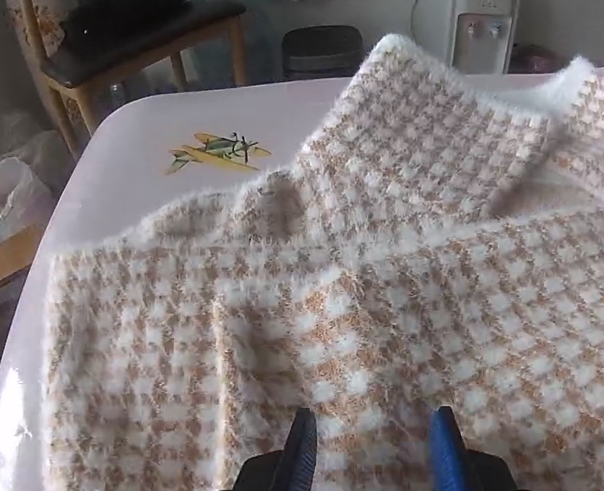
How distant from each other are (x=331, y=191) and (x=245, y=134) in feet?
0.413

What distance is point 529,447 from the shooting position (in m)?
0.110

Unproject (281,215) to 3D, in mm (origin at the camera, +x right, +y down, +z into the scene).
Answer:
(-10, -14, 209)

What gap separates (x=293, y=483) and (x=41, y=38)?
46.81 inches

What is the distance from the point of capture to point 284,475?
83 millimetres

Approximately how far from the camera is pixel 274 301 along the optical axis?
161 millimetres

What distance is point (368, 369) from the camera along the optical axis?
0.133 metres

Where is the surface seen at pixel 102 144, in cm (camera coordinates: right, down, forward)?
(-16.4, -8.6, 33.3)

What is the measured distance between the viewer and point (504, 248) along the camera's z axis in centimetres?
16.7

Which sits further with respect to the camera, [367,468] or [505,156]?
[505,156]

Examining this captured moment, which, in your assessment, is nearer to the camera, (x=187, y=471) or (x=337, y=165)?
(x=187, y=471)

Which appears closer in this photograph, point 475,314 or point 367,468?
point 367,468

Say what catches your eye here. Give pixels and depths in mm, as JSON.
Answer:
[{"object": "fuzzy coat", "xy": [516, 315], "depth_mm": 144}]

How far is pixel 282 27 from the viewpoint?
1.438 metres

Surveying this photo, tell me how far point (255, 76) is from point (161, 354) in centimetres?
141.3

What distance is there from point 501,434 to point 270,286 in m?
0.097

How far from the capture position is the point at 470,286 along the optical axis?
0.506ft

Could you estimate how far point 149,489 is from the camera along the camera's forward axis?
4.74 inches
